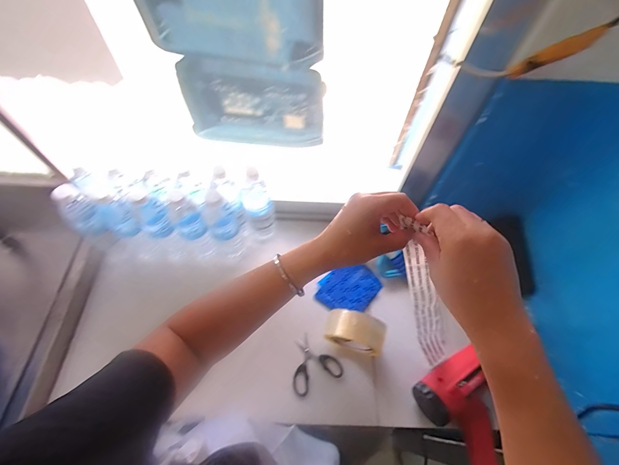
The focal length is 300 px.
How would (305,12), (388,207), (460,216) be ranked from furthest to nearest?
(305,12) → (388,207) → (460,216)

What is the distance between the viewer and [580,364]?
49.3cm

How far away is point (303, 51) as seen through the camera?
0.403m

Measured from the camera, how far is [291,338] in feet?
1.959

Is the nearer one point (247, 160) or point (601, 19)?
point (601, 19)

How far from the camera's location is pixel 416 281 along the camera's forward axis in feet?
1.379

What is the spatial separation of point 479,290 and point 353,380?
389 millimetres

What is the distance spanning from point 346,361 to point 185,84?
0.551m

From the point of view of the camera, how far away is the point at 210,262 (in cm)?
71.2

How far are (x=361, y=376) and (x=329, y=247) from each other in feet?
1.164

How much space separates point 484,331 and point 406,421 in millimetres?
367

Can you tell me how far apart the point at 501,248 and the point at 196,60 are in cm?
43.8

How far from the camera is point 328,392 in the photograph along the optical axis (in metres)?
0.551

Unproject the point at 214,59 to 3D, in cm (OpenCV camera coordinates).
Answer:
(-13.2, -23.8, 41.9)

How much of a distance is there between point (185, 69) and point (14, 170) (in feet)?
1.932

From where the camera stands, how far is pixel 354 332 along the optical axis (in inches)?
20.29

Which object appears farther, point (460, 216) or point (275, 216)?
point (275, 216)

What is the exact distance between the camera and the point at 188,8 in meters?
0.363

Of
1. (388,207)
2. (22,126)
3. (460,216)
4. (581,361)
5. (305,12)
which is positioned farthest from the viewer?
(22,126)

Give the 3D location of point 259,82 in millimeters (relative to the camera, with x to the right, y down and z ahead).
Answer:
(-74, -221, 448)

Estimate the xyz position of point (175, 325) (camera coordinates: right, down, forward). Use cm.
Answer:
(-16.4, 11.3, 36.9)

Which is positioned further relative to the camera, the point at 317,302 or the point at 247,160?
the point at 317,302

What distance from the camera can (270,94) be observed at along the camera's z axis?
1.526 ft
